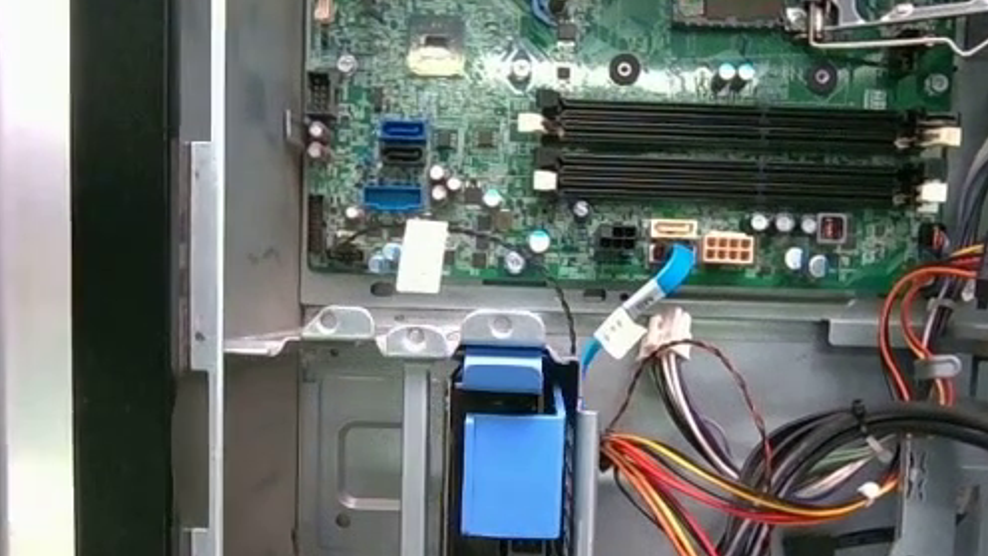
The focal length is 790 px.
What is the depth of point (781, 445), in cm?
28.0
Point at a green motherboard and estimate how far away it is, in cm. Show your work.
Location: (562, 60)
Opposite edges: (307, 68), (948, 83)
Apparent span = √((948 − 307)² + (83 − 68)²) = 641 px
Physical span ≈ 24.5 cm
Distance from the camera = focal length × physical span ÷ apparent span = 790 × 24.5 ÷ 641 = 30.2 cm
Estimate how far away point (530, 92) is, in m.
0.30
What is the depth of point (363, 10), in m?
0.30
